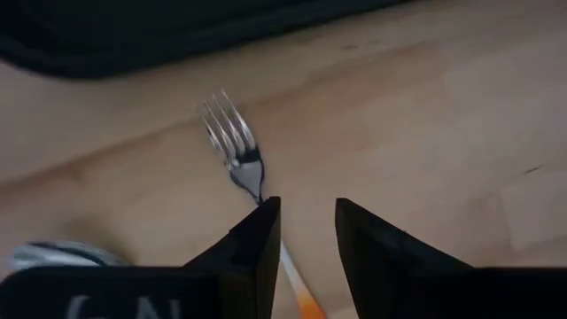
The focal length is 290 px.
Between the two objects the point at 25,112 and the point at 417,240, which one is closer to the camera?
the point at 417,240

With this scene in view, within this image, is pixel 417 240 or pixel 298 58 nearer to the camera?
pixel 417 240

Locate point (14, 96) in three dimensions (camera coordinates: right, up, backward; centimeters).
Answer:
(-14.4, 3.5, -15.1)

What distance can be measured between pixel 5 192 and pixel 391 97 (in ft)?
0.728

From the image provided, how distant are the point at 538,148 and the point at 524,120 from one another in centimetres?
1.9

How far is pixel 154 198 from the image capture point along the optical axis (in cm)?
16.2

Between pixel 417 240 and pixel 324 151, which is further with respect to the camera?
pixel 324 151

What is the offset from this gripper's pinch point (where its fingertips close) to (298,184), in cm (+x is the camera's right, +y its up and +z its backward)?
(-0.3, 0.6, -5.6)

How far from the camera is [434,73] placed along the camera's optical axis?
164 mm

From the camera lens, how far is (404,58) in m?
0.161

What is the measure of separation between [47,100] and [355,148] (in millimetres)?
170

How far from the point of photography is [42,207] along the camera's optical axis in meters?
0.160

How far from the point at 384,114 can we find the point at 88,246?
0.609 ft

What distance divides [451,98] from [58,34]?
21.6 centimetres

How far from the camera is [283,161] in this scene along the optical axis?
0.536 ft

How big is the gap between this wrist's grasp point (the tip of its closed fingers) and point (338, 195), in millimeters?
63

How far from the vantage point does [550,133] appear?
0.558 feet

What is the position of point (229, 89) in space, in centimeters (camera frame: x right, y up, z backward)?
(-3.1, 3.9, -15.6)

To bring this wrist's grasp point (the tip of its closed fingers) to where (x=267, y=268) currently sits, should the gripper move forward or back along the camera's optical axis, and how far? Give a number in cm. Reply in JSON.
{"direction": "back", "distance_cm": 3.8}

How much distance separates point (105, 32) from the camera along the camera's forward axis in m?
0.147

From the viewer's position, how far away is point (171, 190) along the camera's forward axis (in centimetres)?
16.2

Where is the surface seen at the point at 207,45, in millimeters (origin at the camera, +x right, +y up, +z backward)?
(-41, 62, -151)

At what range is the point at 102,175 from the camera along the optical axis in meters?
0.159

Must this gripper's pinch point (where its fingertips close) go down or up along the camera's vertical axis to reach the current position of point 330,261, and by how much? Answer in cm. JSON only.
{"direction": "down", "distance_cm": 4.1}

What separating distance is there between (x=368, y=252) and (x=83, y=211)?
161mm
